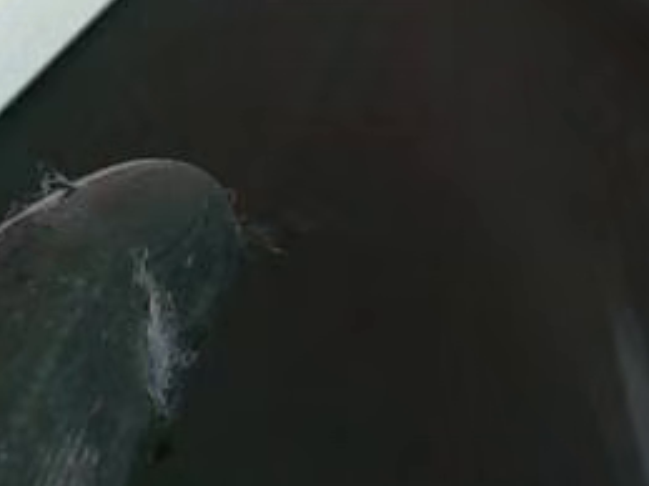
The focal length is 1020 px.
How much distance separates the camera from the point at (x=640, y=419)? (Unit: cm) ~22.4cm.
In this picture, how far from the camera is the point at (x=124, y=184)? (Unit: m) ~0.090m.
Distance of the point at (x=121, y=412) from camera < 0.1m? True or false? True.
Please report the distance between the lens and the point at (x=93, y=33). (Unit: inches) ~11.4in.
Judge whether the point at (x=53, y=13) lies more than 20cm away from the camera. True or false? True.
